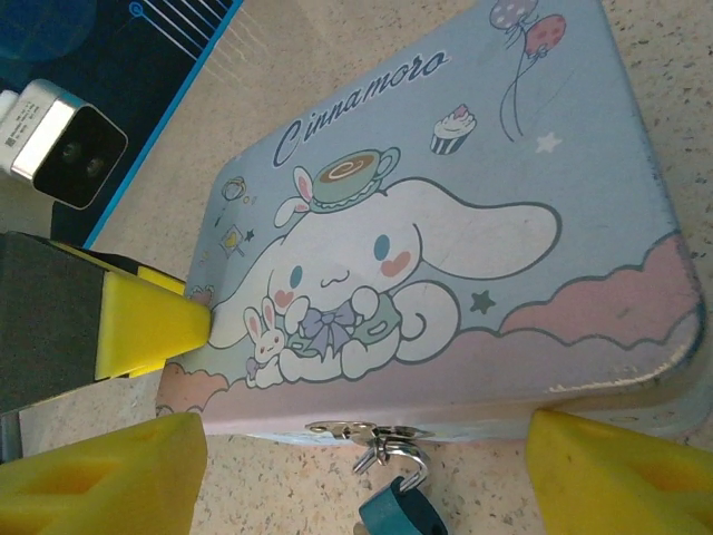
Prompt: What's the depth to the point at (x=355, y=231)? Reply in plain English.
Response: About 5.2 inches.

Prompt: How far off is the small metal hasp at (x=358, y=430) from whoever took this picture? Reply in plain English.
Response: The camera is 4.8 inches from the small metal hasp at (x=358, y=430).

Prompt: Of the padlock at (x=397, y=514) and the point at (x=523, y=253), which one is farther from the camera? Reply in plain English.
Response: The more distant is the padlock at (x=397, y=514).

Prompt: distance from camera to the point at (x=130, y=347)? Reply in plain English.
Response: Around 5.5 inches.

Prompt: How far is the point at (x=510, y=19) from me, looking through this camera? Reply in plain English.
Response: Looks like 5.0 inches.

